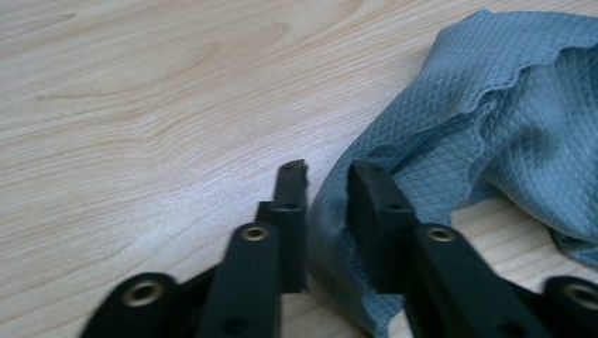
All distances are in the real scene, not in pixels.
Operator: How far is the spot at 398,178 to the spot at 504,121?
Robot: 35 millimetres
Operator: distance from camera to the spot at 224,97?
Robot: 160 millimetres
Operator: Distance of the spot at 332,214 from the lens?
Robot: 99 millimetres
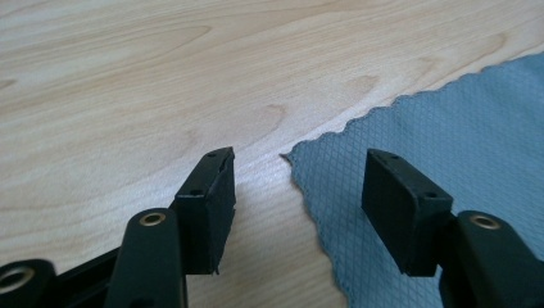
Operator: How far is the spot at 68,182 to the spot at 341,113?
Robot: 122 millimetres
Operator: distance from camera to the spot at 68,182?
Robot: 114 millimetres
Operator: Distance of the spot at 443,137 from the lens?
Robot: 126 millimetres
